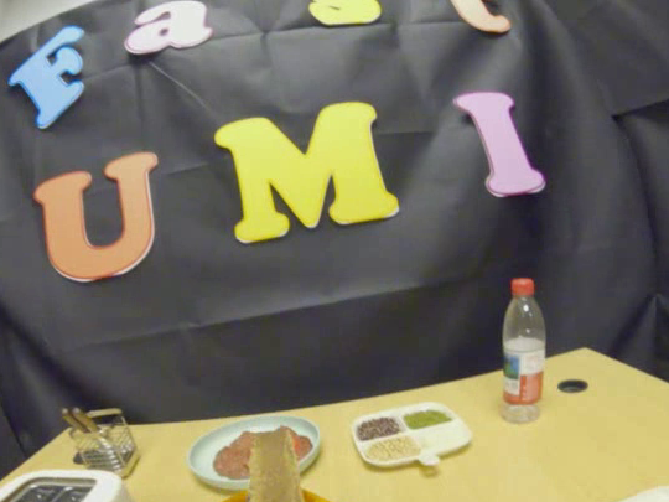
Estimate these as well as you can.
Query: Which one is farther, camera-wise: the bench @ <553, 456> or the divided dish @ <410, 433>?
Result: The divided dish
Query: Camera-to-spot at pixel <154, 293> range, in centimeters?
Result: 80.8 centimetres
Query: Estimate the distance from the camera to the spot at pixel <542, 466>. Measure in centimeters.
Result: 36.3 centimetres
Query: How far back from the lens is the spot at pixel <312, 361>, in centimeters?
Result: 82.2 centimetres
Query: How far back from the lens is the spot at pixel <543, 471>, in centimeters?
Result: 35.1 centimetres
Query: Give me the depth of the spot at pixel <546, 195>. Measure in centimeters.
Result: 87.8 centimetres
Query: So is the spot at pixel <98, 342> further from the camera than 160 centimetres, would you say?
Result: Nope
